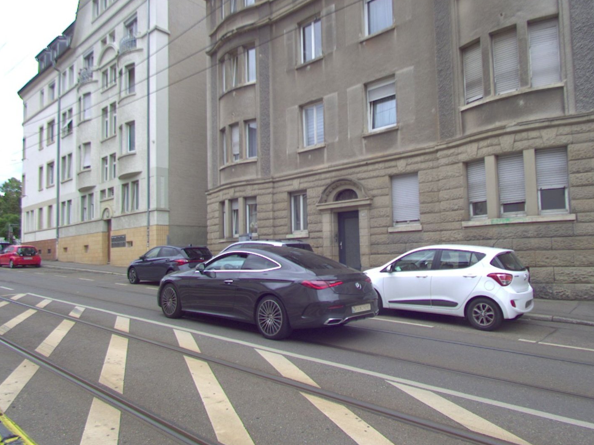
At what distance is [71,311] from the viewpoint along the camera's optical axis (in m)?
9.55

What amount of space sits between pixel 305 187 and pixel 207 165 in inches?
254

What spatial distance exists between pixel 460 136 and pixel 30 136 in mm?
38303

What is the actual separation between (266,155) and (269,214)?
2.36 metres

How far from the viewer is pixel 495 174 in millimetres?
10870

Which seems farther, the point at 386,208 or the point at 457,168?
the point at 386,208

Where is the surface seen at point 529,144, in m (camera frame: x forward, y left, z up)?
(10.28, -5.74, 1.88)

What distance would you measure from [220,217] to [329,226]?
6.18m

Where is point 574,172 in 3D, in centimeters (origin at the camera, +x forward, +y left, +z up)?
(986, -660, 115)

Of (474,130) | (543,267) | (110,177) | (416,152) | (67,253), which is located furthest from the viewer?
(67,253)

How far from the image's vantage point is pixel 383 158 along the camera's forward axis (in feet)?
44.4

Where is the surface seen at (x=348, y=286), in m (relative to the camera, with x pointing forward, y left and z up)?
(5.64, -0.70, -0.84)

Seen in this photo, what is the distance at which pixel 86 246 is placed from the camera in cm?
2810

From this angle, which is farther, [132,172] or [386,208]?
[132,172]

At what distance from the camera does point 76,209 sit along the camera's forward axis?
29.6 m

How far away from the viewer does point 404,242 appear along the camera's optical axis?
42.6ft

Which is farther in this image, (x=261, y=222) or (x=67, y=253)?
(x=67, y=253)

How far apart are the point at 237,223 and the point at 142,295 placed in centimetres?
669

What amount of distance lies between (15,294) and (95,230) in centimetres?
1473

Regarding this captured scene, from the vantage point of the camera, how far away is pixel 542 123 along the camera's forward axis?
1013cm

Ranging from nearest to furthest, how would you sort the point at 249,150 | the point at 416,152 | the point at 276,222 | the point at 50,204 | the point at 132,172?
the point at 416,152 → the point at 276,222 → the point at 249,150 → the point at 132,172 → the point at 50,204

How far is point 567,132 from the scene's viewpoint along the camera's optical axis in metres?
9.92

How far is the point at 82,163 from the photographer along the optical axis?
28416 mm
